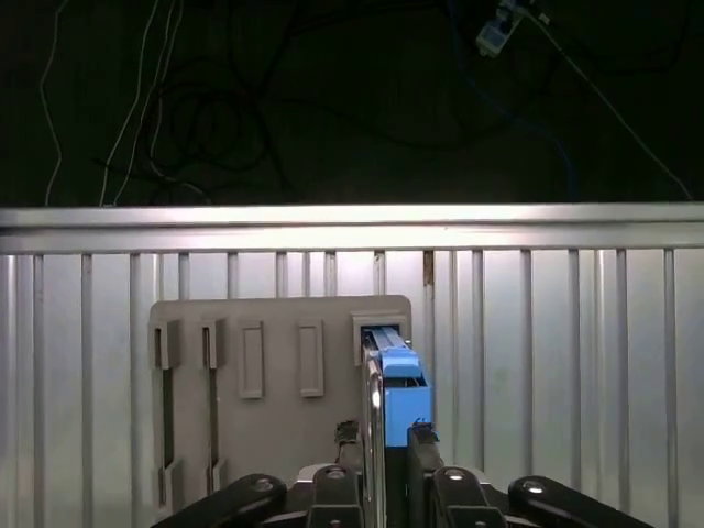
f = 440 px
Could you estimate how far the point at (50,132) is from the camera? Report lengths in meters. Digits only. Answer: 1.195
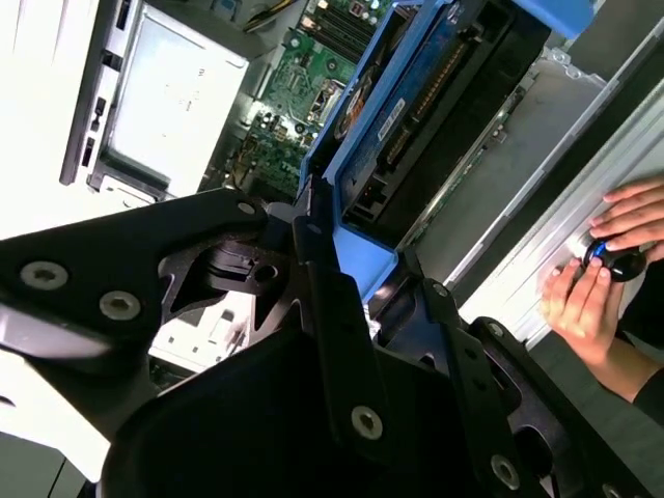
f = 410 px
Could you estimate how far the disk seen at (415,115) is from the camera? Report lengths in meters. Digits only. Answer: 0.121
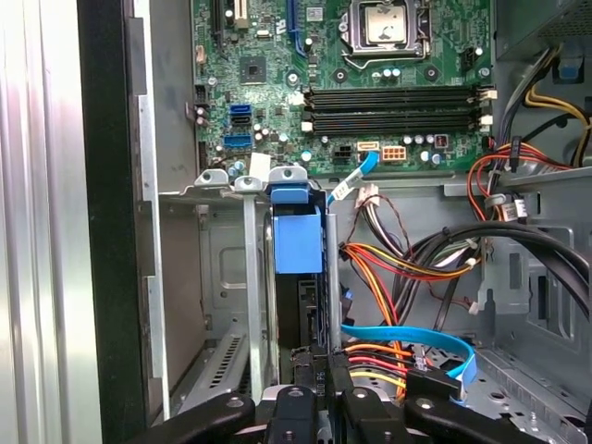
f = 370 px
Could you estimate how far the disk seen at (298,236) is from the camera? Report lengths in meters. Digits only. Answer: 0.167
